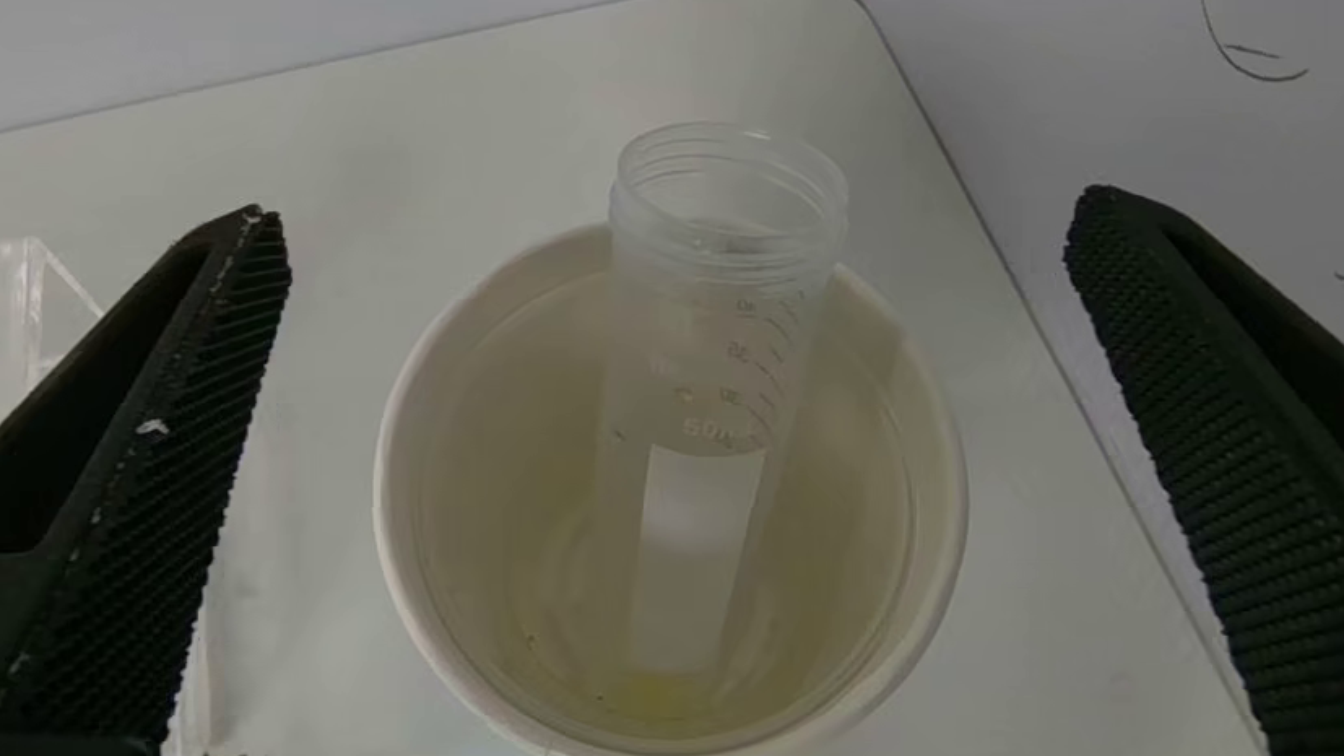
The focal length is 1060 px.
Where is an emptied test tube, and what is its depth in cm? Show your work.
Pixel: (686, 525)
Edges: (603, 398), (796, 409)
Size in the image = sqrt((796 - 603)^2 + (409 - 398)^2) = 193 px
Real size: about 2.8 cm
Depth = focal length * real size / size in the image = 1060 * 2.8 / 193 = 15.4 cm
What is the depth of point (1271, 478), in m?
0.087
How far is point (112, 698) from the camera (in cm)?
8.1
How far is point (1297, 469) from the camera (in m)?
0.083
